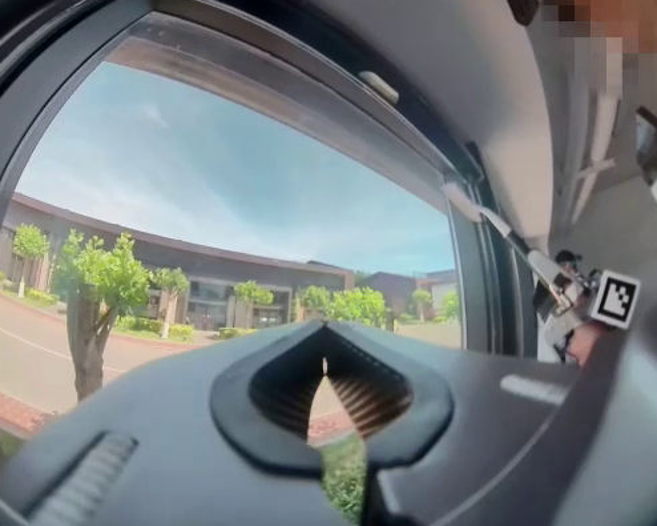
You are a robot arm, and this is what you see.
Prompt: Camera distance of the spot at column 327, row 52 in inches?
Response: Estimated at 7.4 inches.

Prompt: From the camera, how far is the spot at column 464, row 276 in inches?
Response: 17.5 inches, roughly.

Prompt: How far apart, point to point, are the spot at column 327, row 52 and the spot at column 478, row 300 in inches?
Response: roughly 22.3 inches

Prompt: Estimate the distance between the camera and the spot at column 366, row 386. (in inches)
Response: I'd say 3.4 inches.

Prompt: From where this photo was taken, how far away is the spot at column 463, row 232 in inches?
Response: Depth: 17.9 inches.

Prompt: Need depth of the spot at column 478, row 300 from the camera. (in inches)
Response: Roughly 16.6 inches.

